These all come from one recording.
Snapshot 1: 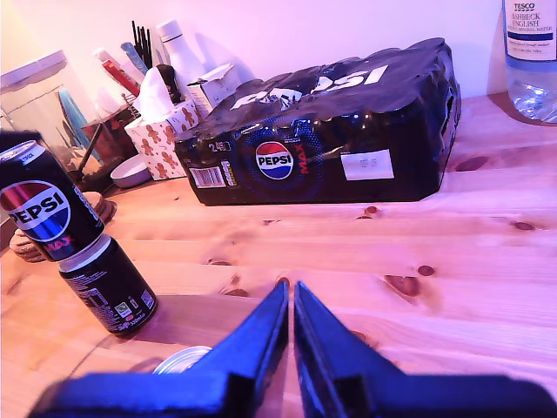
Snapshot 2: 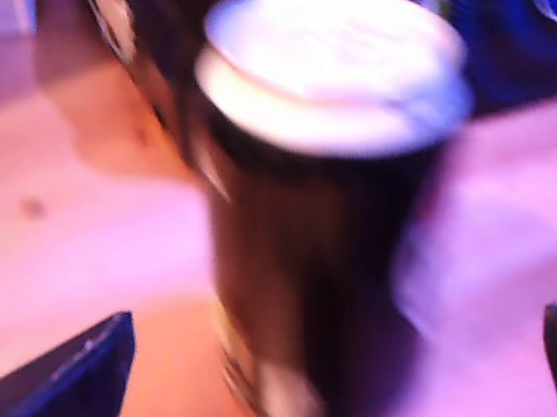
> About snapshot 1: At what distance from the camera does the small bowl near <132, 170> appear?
~89.1 centimetres
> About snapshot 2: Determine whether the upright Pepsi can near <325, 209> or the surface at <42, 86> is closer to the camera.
the upright Pepsi can near <325, 209>
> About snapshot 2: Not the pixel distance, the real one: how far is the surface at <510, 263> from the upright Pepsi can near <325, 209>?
~13.9 centimetres
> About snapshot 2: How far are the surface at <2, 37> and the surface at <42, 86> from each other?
~7.1 centimetres
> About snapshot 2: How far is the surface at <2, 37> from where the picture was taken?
~41.3 centimetres
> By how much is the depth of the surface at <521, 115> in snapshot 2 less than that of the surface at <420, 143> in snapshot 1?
10.6 centimetres
